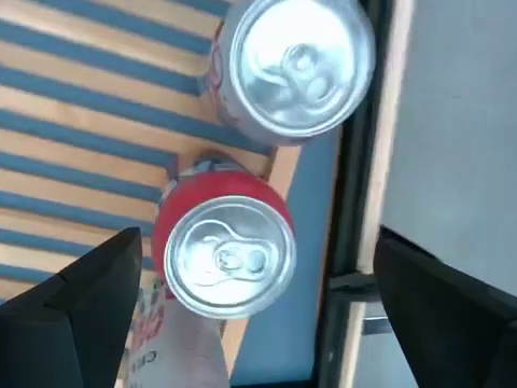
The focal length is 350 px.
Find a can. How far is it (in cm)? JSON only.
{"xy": [222, 233], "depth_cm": 14.0}
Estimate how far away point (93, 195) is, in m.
0.250
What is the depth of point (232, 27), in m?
0.123
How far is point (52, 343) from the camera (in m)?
0.053
